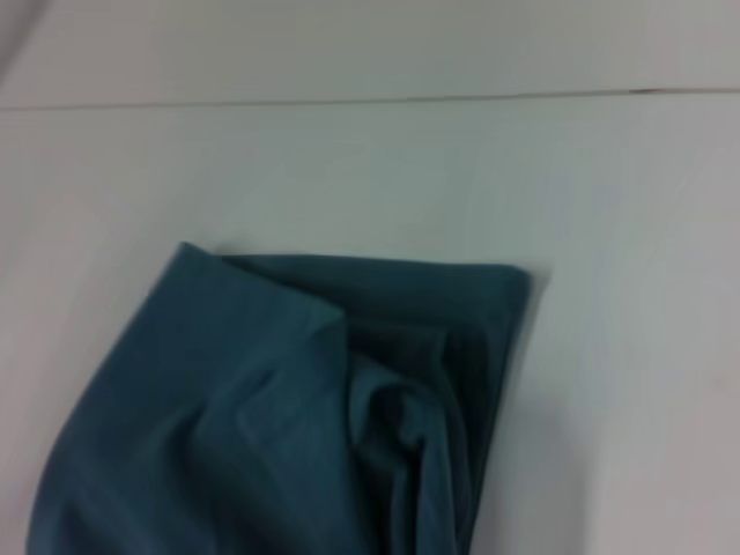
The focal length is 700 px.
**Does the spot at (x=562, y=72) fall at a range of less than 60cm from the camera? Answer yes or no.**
yes

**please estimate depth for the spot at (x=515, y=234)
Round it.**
37cm

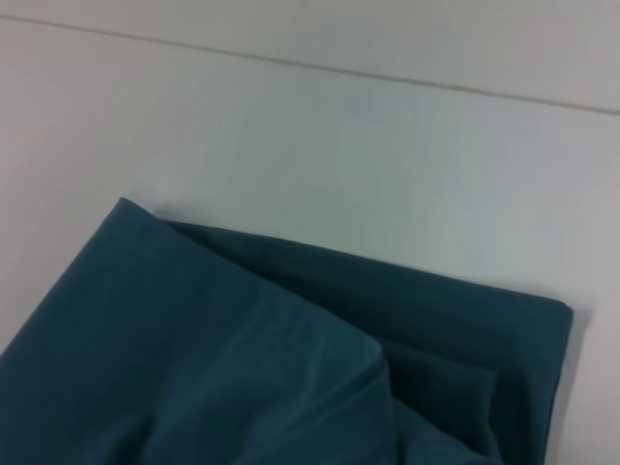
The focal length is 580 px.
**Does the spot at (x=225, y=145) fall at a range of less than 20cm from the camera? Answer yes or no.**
no

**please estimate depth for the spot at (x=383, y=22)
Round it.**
37cm

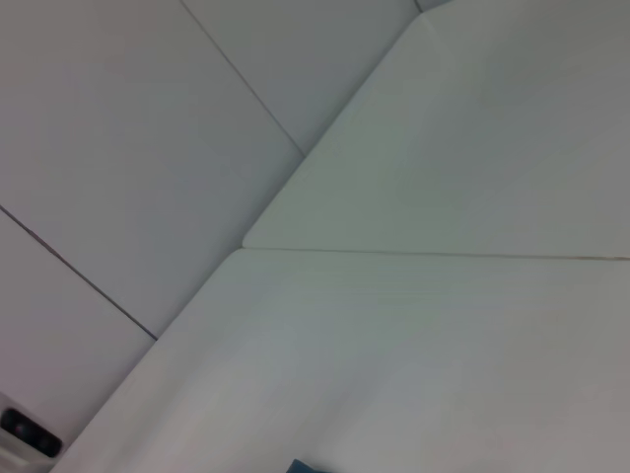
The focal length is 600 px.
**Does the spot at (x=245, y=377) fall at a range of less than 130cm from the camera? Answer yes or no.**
yes

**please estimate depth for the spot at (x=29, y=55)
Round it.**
72cm

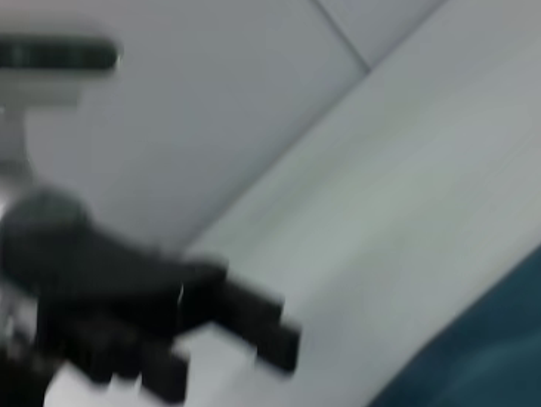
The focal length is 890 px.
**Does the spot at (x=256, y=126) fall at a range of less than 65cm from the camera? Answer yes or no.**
no

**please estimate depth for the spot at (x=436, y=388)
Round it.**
40cm

